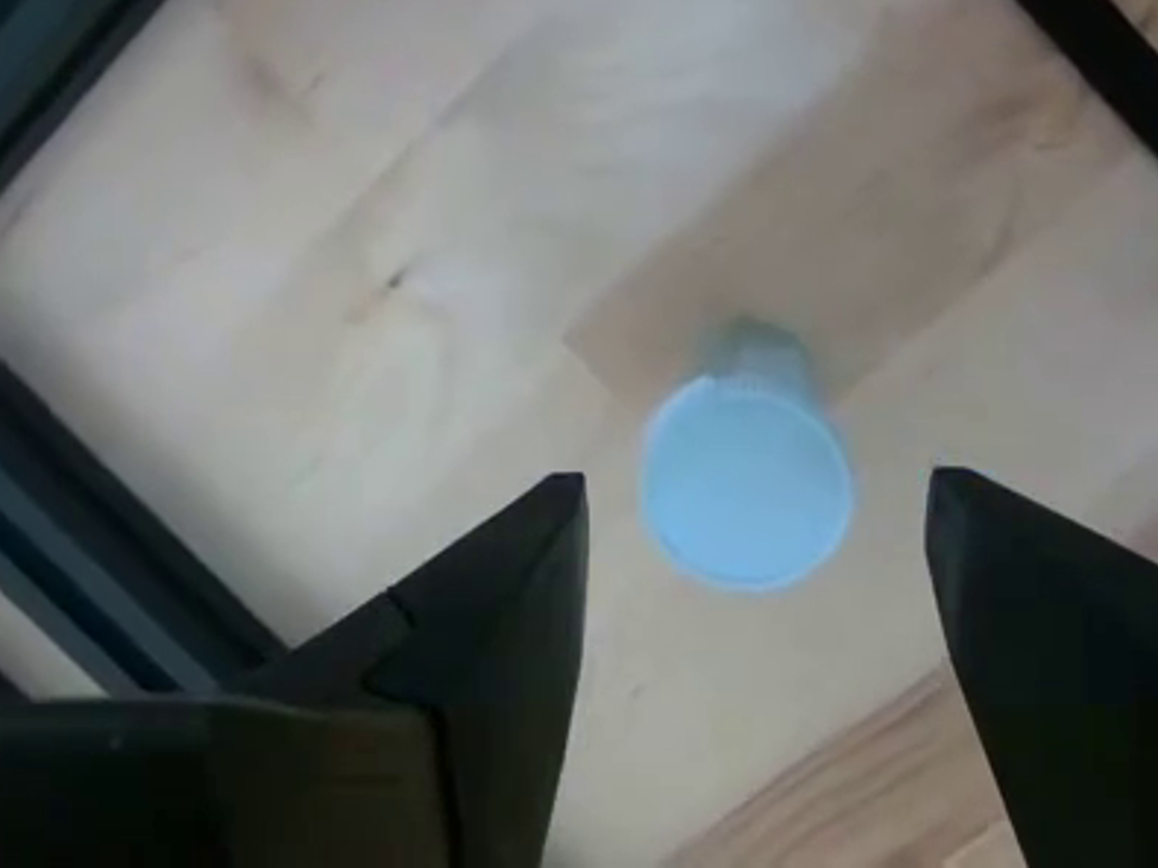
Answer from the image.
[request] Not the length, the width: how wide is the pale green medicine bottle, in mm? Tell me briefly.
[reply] Looks like 26 mm.
